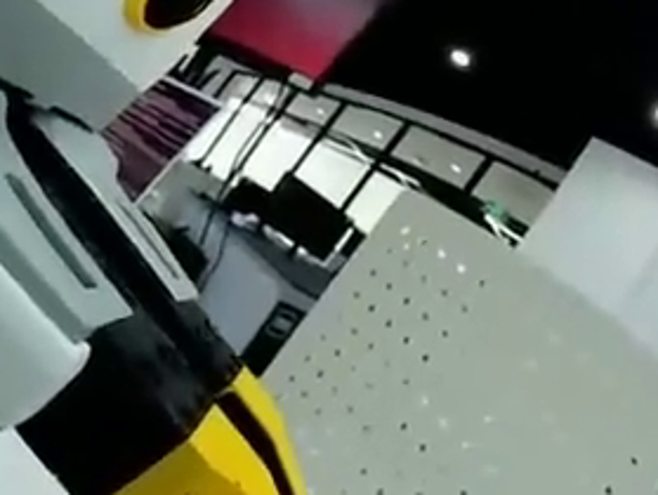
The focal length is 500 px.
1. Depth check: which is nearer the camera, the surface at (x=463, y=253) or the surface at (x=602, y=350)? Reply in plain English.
The surface at (x=602, y=350), it seems.
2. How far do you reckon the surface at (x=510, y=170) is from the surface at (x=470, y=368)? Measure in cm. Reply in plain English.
387.3cm
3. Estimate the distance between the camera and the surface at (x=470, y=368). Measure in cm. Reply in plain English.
It's 36.8cm away.
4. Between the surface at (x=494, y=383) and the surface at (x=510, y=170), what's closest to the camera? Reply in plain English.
Should be the surface at (x=494, y=383).
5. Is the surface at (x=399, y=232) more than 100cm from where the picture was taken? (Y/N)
N
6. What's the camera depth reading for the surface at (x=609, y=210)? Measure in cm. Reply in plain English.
I'd estimate 254.3cm.
